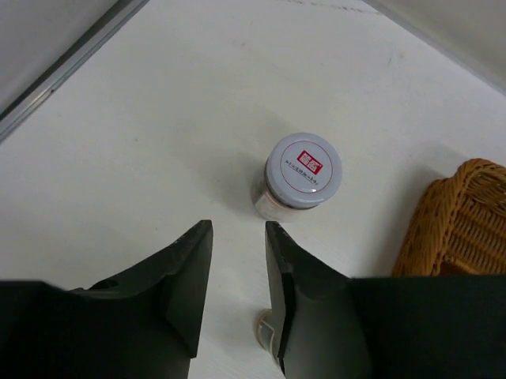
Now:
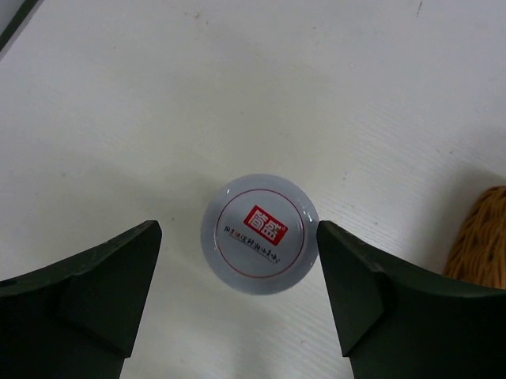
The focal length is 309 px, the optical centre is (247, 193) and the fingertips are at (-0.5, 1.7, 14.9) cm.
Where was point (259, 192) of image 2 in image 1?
[306, 143]
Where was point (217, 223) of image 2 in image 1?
[280, 157]
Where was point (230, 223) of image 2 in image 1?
[288, 158]
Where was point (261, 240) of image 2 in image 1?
[307, 170]
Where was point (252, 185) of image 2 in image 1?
[302, 138]
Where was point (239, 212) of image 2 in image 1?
[294, 152]
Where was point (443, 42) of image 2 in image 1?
[405, 85]
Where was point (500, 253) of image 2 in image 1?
[439, 215]
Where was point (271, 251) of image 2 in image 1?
[313, 178]
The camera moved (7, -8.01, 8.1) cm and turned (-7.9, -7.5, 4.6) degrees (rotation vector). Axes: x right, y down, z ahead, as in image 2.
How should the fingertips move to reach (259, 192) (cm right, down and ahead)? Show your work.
Match in image 1: (306, 143)
Lens distortion: small
Without the rotation = (306, 143) rotated by (7.9, 7.5, -4.6) degrees = (346, 89)
Parallax in y = 89 − 192 = -103 px
Pixels from centre = 89 − 193 = -104 px
Depth = (focal length × move down − pixels from centre × move ahead) / parallax = (309 × (-8.01) − (-104) × 8.1) / (-103) = (-2475.09 − (-842.4)) / (-103) = -1632.69 / (-103) = 15.9 cm
Right of the camera = (x − centre x) × depth / focal length = (259 − 247) × 15.9 / 309 = 0.6 cm
Down from the camera = (y − centre y) × depth / focal length = (192 − 193) × 15.9 / 309 = -0.1 cm
From the fingertips = (right, down, depth) − fingertips = (0.6, -0.1, 15.9) − (-0.5, 1.7, 14.9) = (1.1, -1.8, 1.0) cm
Would the fingertips close on that exact spot? no
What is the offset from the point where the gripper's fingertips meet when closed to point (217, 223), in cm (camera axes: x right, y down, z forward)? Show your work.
Match in image 1: (280, 157)
Lens distortion: small
Without the rotation = (280, 157) rotated by (7.9, 7.5, -4.6) degrees = (318, 107)
Parallax in y = 107 − 223 = -116 px
Pixels from centre = 107 − 193 = -86 px
Depth = (focal length × move down − pixels from centre × move ahead) / parallax = (309 × (-8.01) − (-86) × 8.1) / (-116) = (-2475.09 − (-696.6)) / (-116) = -1778.49 / (-116) = 15.3 cm
Right of the camera = (x − centre x) × depth / focal length = (217 − 247) × 15.3 / 309 = -1.5 cm
Down from the camera = (y − centre y) × depth / focal length = (223 − 193) × 15.3 / 309 = 1.5 cm
From the fingertips = (right, down, depth) − fingertips = (-1.5, 1.5, 15.3) − (-0.5, 1.7, 14.9) = (-1.0, -0.2, 0.4) cm
Would the fingertips close on that exact spot? yes
